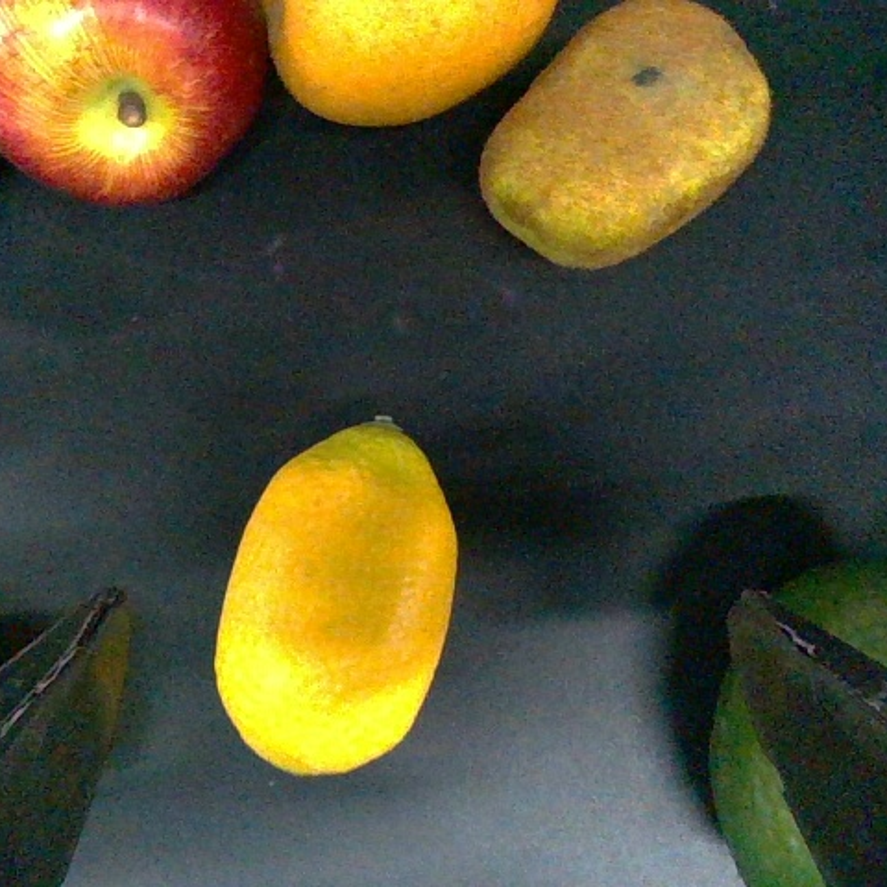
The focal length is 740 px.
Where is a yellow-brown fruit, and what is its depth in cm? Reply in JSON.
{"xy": [621, 128], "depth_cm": 17.4}
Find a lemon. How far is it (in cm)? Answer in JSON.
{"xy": [339, 594], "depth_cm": 15.6}
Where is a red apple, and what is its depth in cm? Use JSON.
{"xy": [109, 93], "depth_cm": 17.8}
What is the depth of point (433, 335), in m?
0.21
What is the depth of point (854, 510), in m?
0.19
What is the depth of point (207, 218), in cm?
22.4
